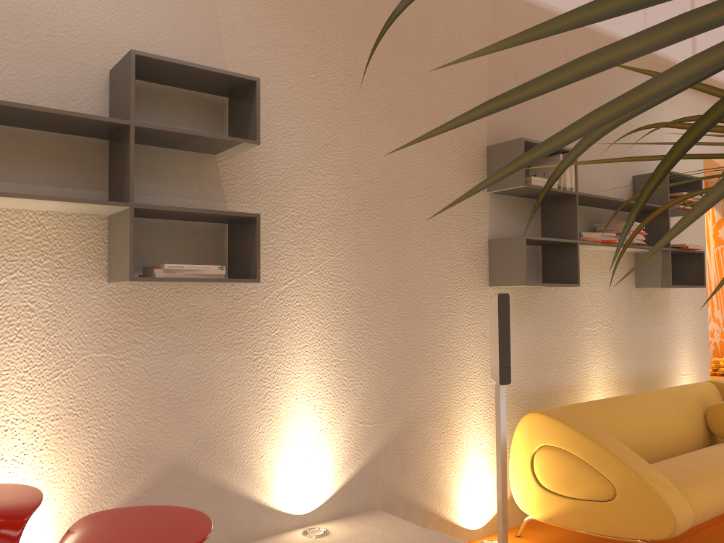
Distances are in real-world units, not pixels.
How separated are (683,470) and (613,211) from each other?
1804mm

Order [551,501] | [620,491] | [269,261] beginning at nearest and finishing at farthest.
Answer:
[269,261] → [620,491] → [551,501]

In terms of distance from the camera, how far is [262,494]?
8.81 ft

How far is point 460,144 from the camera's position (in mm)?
3487

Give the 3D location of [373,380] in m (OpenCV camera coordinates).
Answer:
(0.06, 0.52, 3.06)

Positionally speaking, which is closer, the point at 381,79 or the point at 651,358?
the point at 381,79

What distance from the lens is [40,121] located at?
6.95 feet

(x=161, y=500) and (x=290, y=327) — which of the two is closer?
(x=161, y=500)

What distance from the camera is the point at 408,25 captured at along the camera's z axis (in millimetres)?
3292

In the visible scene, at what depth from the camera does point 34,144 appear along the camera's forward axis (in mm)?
2212

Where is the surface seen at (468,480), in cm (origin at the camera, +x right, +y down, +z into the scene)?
(57, 111, 342)

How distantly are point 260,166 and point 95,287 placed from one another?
2.77ft

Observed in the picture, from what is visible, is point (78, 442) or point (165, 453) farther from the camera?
point (165, 453)

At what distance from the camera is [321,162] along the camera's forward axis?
2.93 metres

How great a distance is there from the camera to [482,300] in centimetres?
354

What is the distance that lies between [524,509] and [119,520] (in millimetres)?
2378

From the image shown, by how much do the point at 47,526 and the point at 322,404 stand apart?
3.83ft

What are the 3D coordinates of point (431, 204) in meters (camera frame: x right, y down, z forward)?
(0.36, -0.35, 3.34)

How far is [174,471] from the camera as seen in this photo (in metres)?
2.46

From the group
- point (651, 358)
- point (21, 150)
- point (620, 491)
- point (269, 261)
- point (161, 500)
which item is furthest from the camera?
point (651, 358)

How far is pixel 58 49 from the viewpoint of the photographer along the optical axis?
2.27 m

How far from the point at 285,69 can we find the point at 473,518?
248 cm

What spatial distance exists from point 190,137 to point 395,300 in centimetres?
131
